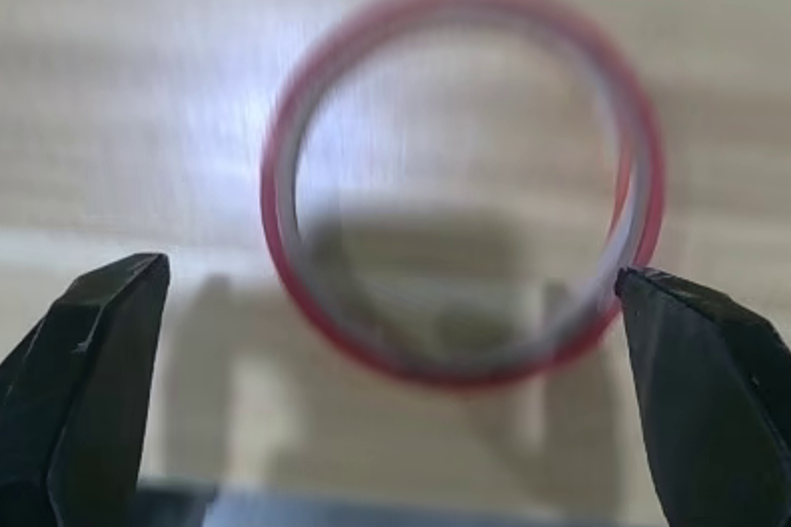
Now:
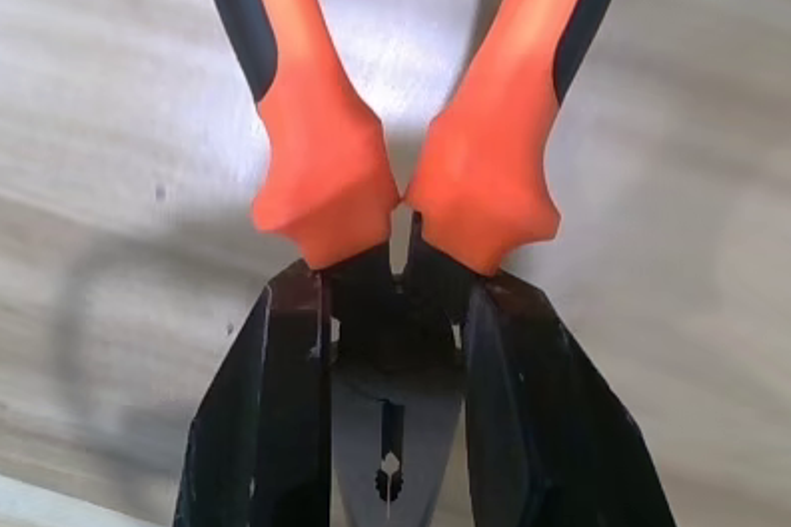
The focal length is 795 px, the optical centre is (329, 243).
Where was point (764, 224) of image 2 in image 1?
out of view
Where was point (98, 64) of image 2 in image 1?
out of view
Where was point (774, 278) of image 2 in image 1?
out of view
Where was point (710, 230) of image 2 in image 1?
out of view
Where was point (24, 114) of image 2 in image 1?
out of view
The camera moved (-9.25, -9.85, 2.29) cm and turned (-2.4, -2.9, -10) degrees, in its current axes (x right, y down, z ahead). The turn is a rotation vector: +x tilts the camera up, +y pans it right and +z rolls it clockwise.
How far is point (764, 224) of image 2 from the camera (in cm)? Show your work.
Same point in image 1: out of view, so can't triangulate
Depth ~ 17.3 cm
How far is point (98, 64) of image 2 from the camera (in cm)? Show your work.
Same point in image 1: out of view, so can't triangulate
Depth ~ 17.0 cm
